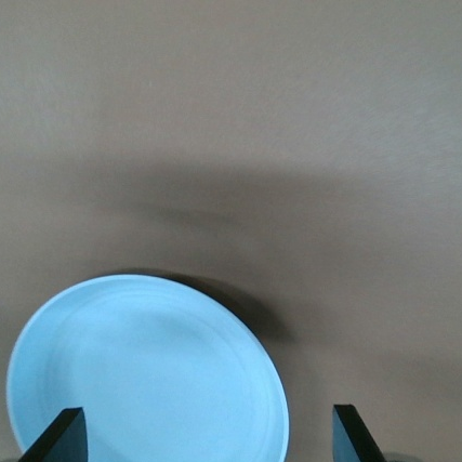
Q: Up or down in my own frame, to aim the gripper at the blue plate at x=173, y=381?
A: down
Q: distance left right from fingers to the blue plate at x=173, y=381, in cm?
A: 3.4 to the left
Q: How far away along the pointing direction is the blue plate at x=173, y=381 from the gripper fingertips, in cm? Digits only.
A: 13.2
